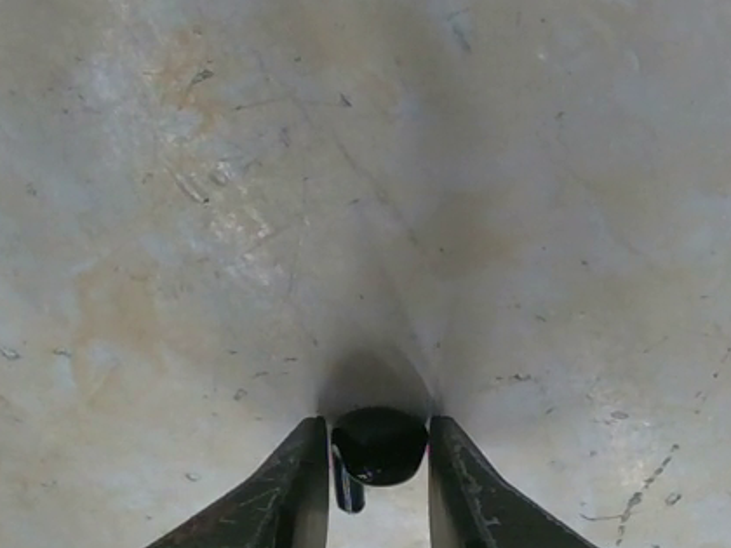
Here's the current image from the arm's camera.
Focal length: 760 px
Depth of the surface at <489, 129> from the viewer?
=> That's 0.114 metres.
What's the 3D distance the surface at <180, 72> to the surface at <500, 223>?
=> That's roughly 0.054 metres.
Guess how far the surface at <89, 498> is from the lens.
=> I'd estimate 0.173 metres.
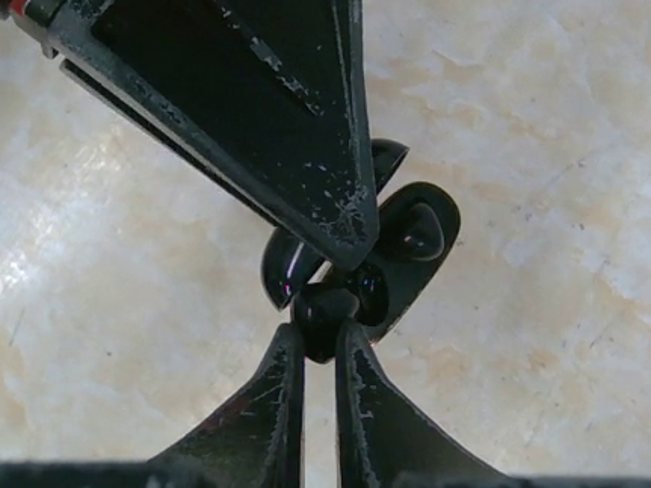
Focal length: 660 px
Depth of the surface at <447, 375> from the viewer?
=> That's 0.327 metres.
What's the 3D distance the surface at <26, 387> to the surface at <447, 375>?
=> That's roughly 0.212 metres.
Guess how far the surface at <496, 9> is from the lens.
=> I'd estimate 0.345 metres.
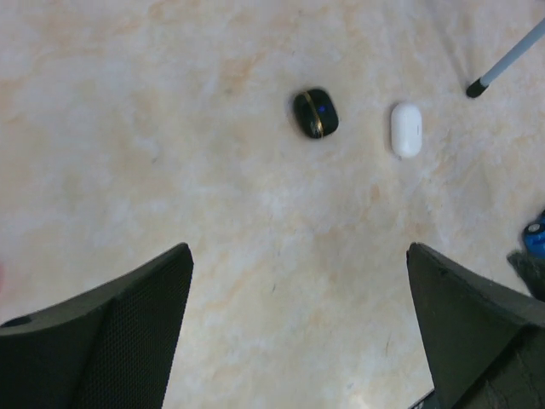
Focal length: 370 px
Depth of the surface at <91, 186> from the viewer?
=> That's 0.337 metres.
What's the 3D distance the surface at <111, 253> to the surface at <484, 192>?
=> That's roughly 0.476 metres.
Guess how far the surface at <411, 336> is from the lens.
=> I'd estimate 0.459 metres.
